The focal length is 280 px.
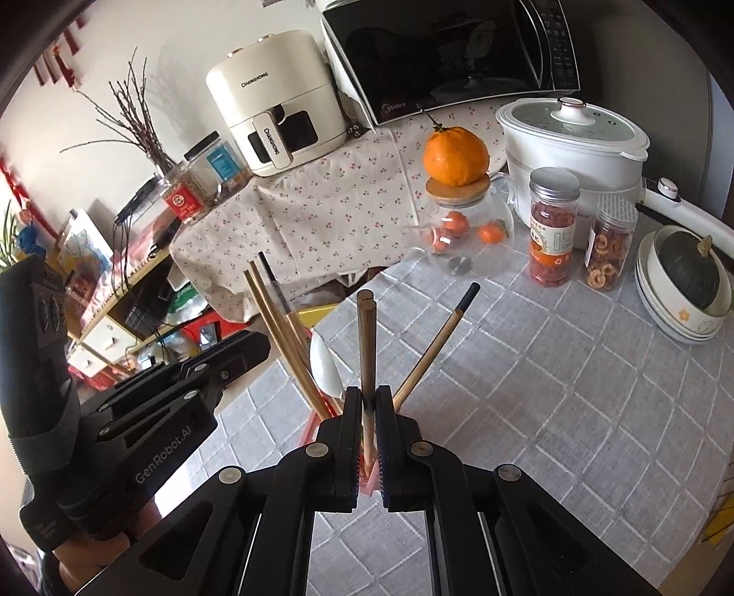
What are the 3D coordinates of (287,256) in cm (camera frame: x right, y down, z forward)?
(-18.5, -15.0, 61.5)

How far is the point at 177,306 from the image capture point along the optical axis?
0.70m

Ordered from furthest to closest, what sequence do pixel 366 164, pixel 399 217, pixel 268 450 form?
pixel 399 217 → pixel 366 164 → pixel 268 450

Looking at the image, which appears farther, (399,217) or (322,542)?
(399,217)

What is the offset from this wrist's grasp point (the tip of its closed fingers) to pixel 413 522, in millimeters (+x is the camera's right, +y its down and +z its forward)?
(43, 164, 101)

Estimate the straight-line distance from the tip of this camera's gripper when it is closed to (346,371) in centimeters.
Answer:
23.5

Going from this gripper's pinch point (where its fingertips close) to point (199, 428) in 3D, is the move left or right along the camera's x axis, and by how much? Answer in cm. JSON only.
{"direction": "left", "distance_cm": 6.4}

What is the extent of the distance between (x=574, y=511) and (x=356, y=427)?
25.9cm

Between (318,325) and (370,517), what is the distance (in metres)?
0.28

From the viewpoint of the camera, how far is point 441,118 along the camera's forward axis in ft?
1.35

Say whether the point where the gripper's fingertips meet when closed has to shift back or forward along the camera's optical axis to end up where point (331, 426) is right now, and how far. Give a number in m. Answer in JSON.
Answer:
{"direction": "back", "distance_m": 0.031}

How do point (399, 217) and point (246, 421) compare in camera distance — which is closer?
point (246, 421)

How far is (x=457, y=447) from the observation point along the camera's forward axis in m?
0.26

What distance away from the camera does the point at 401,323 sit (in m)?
0.37

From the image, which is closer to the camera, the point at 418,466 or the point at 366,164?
the point at 418,466

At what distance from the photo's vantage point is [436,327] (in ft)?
1.15

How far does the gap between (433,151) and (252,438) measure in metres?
0.43

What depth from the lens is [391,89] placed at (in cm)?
34.0

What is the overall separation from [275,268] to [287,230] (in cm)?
10.3

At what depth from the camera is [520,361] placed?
11.08 inches

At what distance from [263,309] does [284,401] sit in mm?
222

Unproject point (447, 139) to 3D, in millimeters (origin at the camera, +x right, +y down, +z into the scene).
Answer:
(85, -198, 250)

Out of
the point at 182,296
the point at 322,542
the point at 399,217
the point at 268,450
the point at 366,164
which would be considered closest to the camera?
the point at 322,542

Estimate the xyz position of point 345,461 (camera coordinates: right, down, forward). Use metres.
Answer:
(-0.007, 0.043, 0.080)

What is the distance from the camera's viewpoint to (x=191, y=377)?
117 mm

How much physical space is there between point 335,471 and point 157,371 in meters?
0.14

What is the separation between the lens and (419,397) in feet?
1.00
